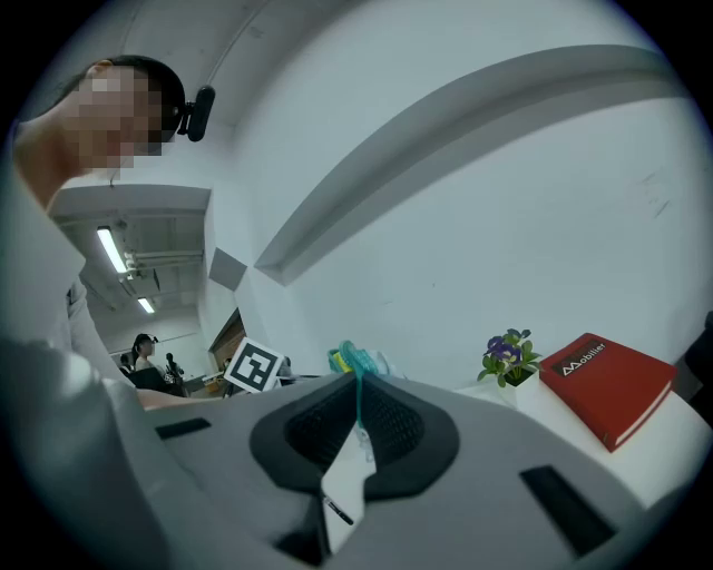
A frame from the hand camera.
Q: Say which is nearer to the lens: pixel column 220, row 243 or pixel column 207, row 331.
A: Pixel column 220, row 243
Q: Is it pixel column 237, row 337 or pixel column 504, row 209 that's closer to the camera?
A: Pixel column 504, row 209
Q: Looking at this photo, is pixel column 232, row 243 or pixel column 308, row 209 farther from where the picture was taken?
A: Pixel column 232, row 243
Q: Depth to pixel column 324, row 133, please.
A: 46.9 centimeters
